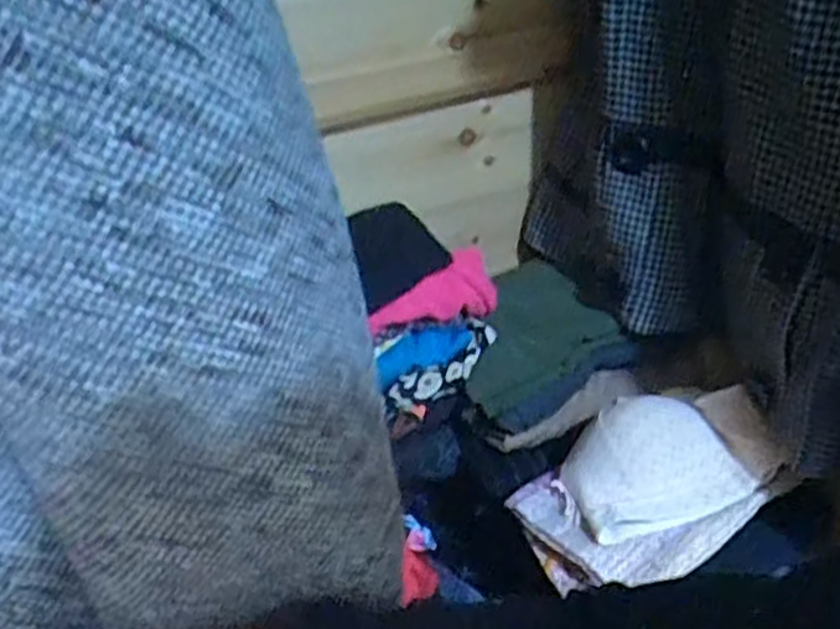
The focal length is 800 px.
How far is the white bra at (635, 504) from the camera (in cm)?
71.1
